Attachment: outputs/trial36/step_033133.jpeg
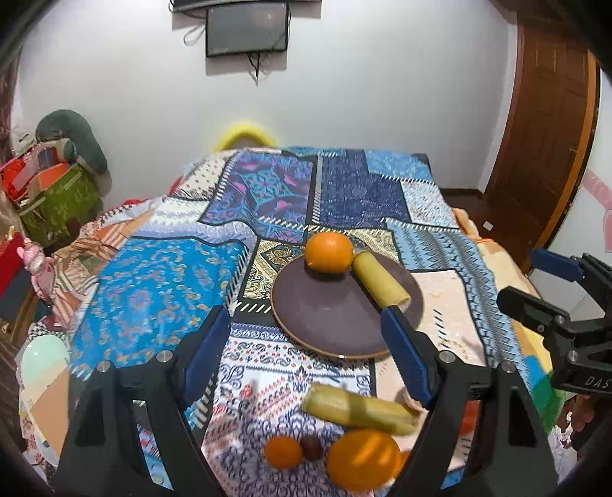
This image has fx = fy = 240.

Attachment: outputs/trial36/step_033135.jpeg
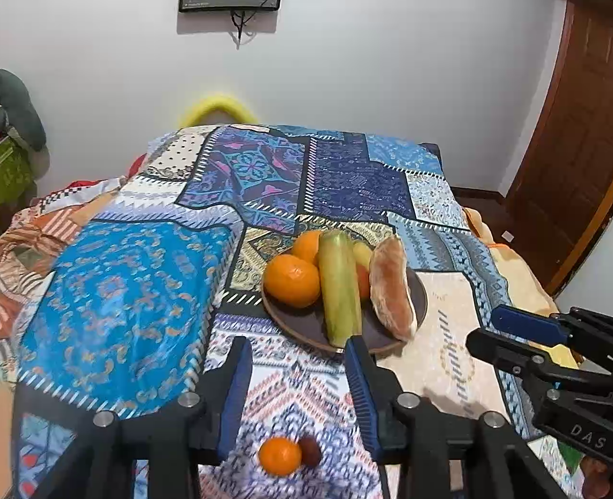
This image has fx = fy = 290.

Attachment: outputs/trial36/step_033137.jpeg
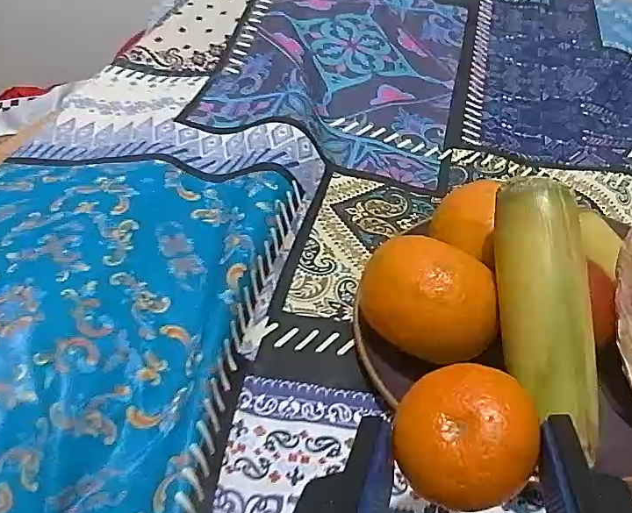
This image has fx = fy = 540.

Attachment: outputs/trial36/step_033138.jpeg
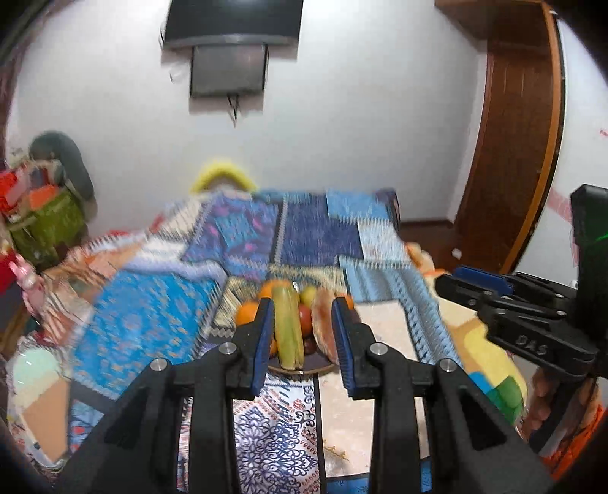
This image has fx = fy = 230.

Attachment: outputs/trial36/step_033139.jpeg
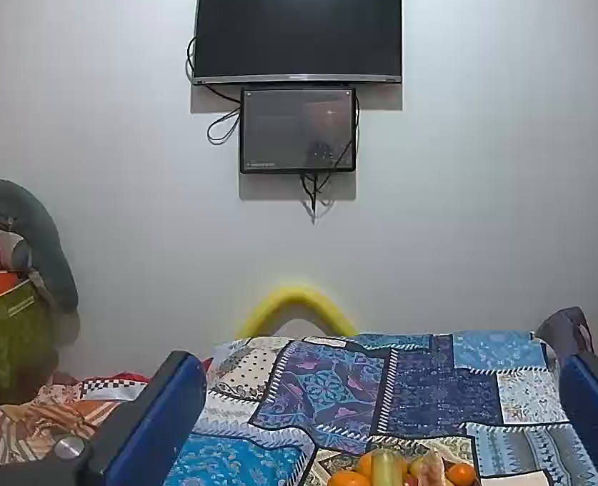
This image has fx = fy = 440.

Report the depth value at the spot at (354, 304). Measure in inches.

About 63.9 inches.

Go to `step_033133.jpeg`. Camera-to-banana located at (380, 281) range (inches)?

I'd say 11.0 inches.

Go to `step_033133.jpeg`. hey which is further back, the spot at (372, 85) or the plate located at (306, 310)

The spot at (372, 85), I'd say.

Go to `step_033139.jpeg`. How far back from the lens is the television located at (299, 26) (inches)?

Estimated at 54.6 inches.

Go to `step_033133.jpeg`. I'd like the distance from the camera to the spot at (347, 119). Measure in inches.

About 47.8 inches.

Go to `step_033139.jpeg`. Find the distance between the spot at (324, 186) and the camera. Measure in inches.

The spot at (324, 186) sits about 61.0 inches away.

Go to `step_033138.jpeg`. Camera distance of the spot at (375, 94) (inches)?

About 48.3 inches.

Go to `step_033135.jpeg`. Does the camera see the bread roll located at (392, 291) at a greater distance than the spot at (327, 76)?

no

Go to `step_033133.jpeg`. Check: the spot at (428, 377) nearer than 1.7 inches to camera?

no

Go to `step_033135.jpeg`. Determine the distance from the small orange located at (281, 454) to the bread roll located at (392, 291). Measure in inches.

They're about 7.3 inches apart.

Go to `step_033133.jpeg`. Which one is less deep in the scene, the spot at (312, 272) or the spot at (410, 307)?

The closer one is the spot at (410, 307).

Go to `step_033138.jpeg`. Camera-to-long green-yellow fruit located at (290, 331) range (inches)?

Roughly 11.1 inches.

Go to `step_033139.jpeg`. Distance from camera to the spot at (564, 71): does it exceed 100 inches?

no

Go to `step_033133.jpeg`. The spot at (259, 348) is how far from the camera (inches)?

That's 9.4 inches.

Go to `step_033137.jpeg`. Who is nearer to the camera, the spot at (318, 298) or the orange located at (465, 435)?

I'd say the orange located at (465, 435).

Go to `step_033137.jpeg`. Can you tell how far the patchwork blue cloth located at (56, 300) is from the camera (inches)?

Roughly 9.1 inches.

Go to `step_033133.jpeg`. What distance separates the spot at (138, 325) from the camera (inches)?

I'd say 8.2 inches.

